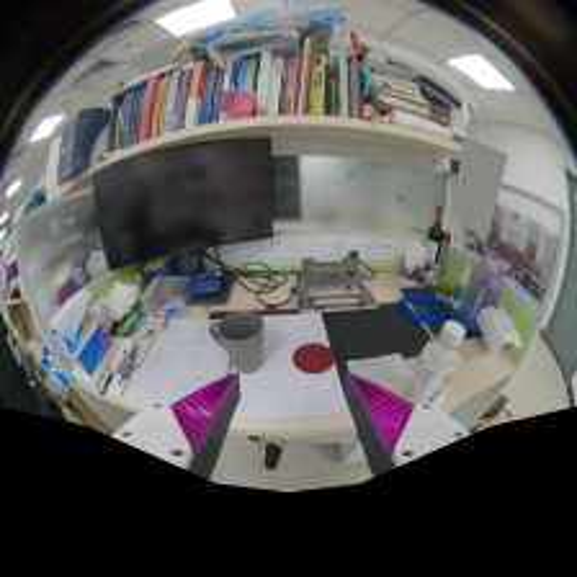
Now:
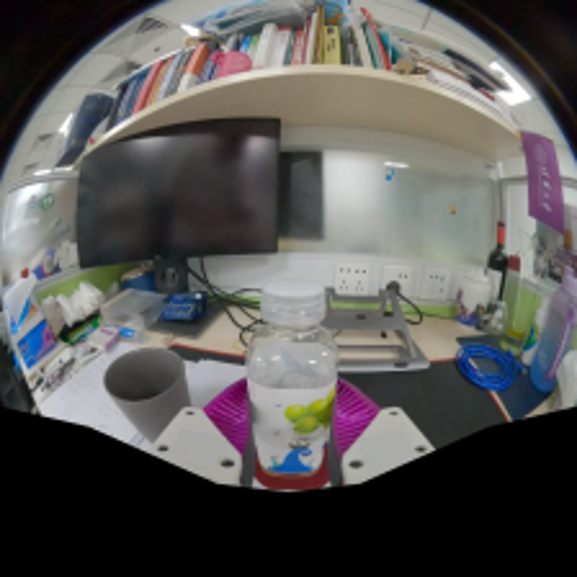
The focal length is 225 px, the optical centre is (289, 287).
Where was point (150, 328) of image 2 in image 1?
[189, 304]
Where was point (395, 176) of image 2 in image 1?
[356, 175]
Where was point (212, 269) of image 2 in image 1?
[223, 252]
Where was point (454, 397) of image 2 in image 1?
[395, 326]
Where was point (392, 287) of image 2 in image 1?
[353, 255]
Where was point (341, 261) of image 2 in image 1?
[316, 238]
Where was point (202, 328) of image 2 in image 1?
[227, 296]
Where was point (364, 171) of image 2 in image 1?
[332, 171]
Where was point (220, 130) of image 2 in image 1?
[223, 148]
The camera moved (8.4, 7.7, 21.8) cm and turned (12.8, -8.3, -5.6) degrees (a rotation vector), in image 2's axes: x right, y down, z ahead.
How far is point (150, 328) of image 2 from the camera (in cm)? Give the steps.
Match in image 1: (189, 304)
Lens distortion: too large to triangulate
Estimated depth ≈ 42.7 cm
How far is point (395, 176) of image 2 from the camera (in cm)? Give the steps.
Match in image 1: (356, 175)
Lens distortion: too large to triangulate
Estimated depth ≈ 46.2 cm
